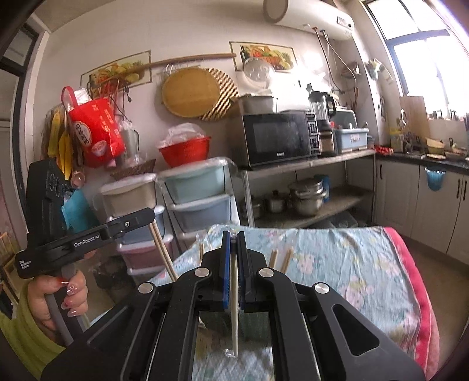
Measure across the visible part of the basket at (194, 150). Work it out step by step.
True size ≈ 24.2 cm
Edges: (163, 158), (209, 146)
Size in pixels = √((209 − 163)² + (158 − 146)²) = 48 px
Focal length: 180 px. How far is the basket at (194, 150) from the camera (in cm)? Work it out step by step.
Distance from the camera = focal length × true size / size in pixels = 180 × 24.2 / 48 = 90.8 cm
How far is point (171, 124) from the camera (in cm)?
104.3
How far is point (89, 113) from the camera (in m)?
0.672
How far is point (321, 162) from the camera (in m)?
0.942
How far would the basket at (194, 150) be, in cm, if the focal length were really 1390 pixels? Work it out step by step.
Distance from the camera = focal length × true size / size in pixels = 1390 × 24.2 / 48 = 700.8 cm
